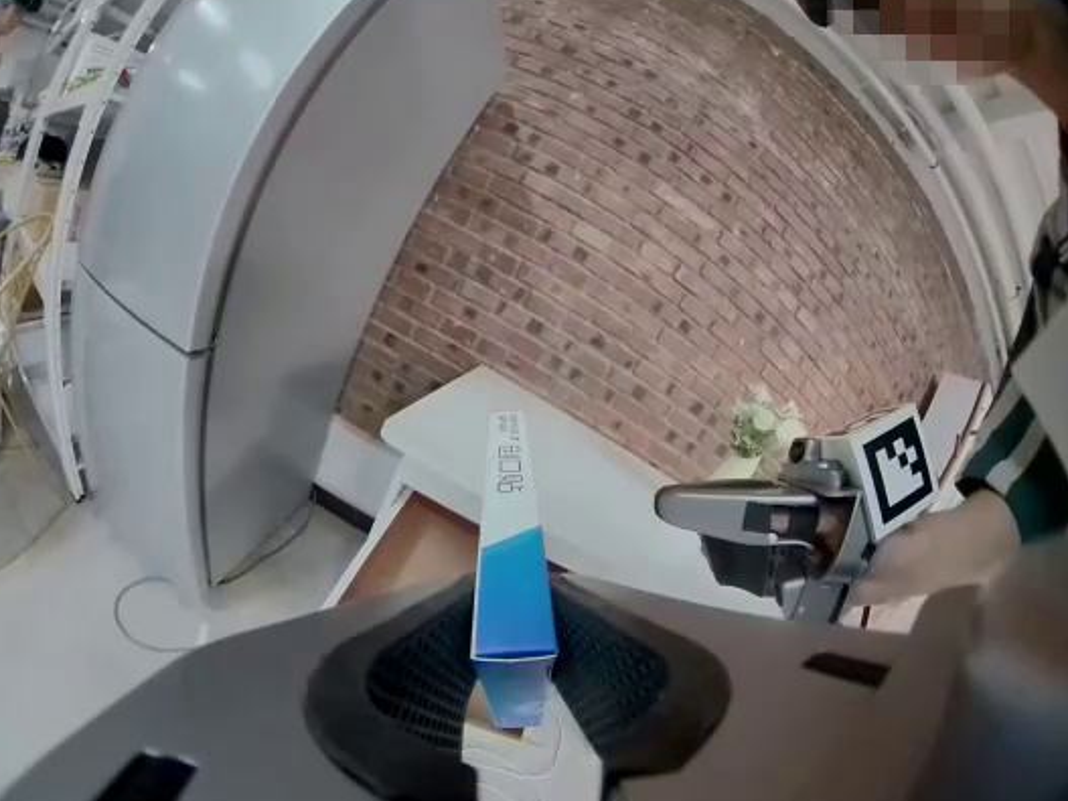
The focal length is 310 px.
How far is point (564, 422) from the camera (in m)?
0.827
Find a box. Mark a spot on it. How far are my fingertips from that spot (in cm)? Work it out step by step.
Where the fingertips would meet: pixel (535, 568), depth ≈ 11.0 cm
Box: pixel (511, 651), depth ≈ 7.6 cm
Forward = object depth − fingertip depth = 7.6 − 11.0 = -3.4 cm
Right of the fingertips ≈ -0.9 cm
Down from the fingertips ≈ 1.0 cm
Total distance = √(forward² + right² + down²) = √((-3.4)² + (-0.9)² + 1.0²) = 3.7 cm
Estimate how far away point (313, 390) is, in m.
0.713
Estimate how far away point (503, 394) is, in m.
0.734
